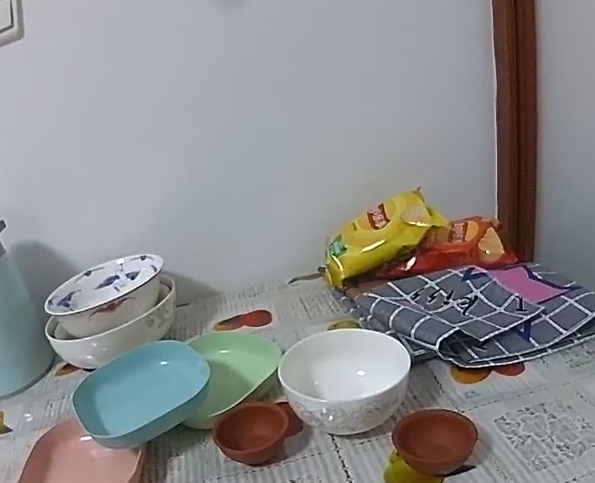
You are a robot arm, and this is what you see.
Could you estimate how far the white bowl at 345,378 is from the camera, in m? That's 0.496 metres.
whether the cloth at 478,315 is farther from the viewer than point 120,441 Yes
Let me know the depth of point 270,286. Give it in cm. 80.3 centimetres, roughly.
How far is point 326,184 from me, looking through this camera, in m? 0.818 metres from the camera.
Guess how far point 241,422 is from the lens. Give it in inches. 18.0 inches.
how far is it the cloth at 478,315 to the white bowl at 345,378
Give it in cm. About 17.9 centimetres.
